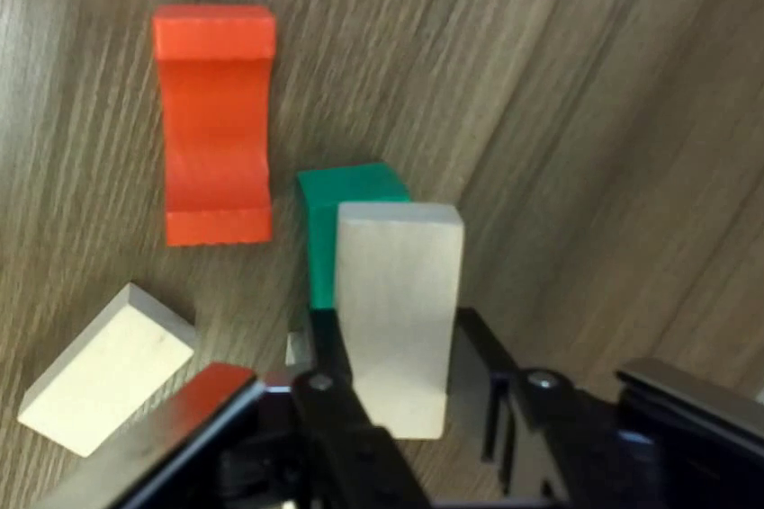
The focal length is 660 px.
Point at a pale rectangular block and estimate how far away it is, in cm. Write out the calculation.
Location: (130, 351)
Endpoints: (48, 437), (169, 309)
Size in pixels = √((169 − 48)² + (437 − 309)²) = 176 px
Actual size ≈ 6.6 cm
Depth = focal length × actual size ÷ size in pixels = 660 × 6.6 ÷ 176 = 24.8 cm
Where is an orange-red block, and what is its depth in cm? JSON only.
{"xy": [213, 40], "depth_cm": 16.8}
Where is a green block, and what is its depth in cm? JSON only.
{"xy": [357, 182], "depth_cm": 20.1}
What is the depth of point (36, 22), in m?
0.184
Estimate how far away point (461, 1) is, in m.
0.196
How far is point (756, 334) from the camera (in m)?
0.276
